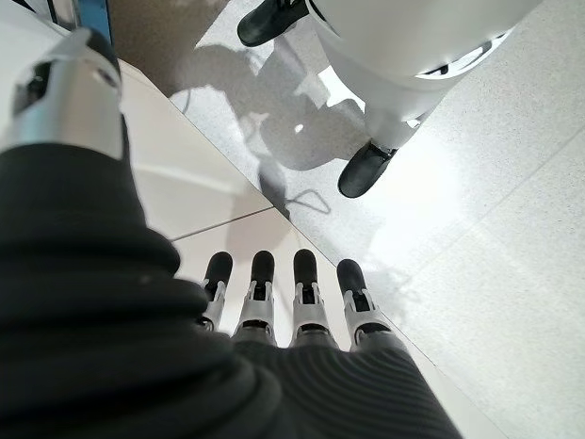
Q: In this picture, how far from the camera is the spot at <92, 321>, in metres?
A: Close to 0.049 m.
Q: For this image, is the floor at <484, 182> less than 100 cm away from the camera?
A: yep
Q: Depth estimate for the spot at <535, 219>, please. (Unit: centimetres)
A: The camera is 58.6 cm from the spot at <535, 219>.
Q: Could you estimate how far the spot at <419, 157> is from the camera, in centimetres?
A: Approximately 60.1 cm.
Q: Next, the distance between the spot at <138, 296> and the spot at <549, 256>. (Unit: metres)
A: Just about 0.730 m.
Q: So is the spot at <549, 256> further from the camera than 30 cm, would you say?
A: yep
